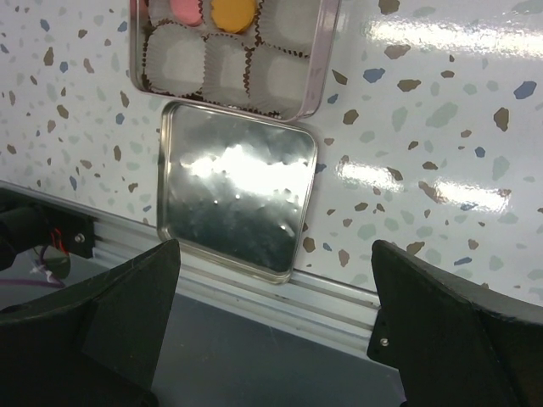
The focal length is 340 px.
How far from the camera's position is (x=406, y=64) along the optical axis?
29.1cm

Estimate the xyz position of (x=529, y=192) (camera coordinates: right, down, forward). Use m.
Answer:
(0.220, -0.014, 0.289)

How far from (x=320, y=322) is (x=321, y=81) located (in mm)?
272

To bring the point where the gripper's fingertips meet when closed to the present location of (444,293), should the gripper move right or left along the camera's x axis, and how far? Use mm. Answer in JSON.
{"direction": "right", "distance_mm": 44}

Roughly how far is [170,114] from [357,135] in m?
0.21

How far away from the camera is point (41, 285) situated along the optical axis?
533mm

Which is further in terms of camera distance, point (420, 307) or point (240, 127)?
point (240, 127)

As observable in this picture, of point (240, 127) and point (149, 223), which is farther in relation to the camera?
point (149, 223)

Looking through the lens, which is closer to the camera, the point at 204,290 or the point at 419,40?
the point at 419,40

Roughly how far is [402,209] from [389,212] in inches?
0.53

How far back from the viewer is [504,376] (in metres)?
0.06

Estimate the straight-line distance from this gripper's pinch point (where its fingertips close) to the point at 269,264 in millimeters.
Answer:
255

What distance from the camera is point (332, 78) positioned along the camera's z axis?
1.035 ft

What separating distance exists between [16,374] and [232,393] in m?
0.50

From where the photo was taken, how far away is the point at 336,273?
0.38 metres

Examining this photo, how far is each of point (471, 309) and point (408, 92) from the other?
0.877ft

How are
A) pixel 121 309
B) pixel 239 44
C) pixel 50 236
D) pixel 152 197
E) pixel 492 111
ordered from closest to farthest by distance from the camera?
pixel 121 309 → pixel 492 111 → pixel 239 44 → pixel 152 197 → pixel 50 236

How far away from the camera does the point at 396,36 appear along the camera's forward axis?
0.29 m

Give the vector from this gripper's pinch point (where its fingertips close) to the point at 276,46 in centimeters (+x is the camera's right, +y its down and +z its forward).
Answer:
(0.0, -16.1, 14.3)

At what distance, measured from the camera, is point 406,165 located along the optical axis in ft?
1.04

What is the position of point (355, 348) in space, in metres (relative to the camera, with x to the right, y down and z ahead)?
(0.092, 0.167, 0.397)

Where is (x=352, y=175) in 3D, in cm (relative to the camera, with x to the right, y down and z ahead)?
(7.5, -3.4, 33.7)

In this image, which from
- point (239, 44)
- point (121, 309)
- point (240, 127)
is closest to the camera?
point (121, 309)

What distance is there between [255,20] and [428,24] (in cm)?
14.6

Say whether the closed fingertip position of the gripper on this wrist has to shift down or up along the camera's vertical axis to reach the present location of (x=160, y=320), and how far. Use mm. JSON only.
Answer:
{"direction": "down", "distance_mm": 24}

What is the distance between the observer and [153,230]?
0.45 m

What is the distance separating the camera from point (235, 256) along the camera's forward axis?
0.41 m
